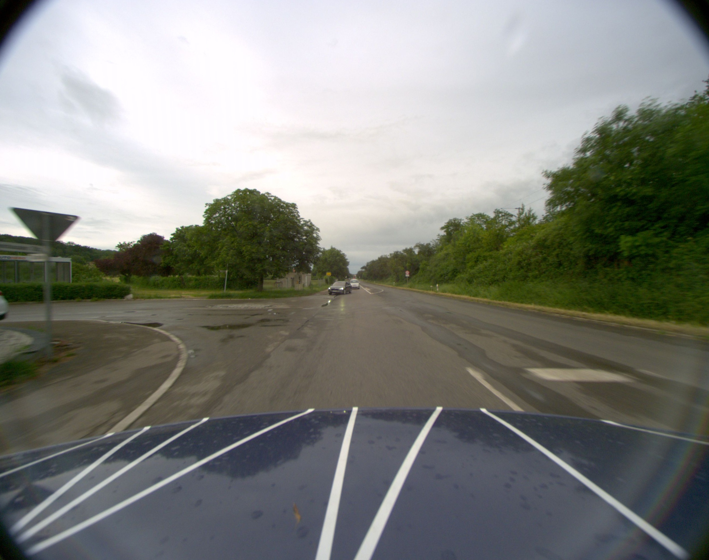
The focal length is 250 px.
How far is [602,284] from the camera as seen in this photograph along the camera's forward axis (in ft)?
38.4

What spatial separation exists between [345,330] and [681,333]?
994cm

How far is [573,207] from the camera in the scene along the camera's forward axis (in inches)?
471

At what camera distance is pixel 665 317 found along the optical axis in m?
8.63

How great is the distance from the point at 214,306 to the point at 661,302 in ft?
66.4

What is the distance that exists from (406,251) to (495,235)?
26.8 metres

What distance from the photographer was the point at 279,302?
18.1 metres

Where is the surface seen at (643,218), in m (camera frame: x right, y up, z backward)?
(11.91, 2.64, -10.30)

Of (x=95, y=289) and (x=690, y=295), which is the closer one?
(x=690, y=295)

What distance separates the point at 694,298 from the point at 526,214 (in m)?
18.6

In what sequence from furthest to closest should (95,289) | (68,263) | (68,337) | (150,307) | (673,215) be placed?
(68,263) → (95,289) → (150,307) → (673,215) → (68,337)

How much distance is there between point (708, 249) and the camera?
8654 mm

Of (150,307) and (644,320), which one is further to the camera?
(150,307)

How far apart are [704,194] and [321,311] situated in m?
15.3

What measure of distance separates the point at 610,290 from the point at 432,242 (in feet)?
151

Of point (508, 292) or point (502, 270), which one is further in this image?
point (502, 270)

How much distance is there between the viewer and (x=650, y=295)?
965cm

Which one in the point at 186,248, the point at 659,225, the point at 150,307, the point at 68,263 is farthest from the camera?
the point at 186,248

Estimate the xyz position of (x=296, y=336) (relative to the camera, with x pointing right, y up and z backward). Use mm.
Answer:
(-1821, -1632, -7610)

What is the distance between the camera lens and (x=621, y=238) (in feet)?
34.6

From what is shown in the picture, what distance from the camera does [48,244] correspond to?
480cm

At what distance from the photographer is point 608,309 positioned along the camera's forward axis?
10.5m

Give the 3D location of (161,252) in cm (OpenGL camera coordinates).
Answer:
(-3311, 509, -4245)
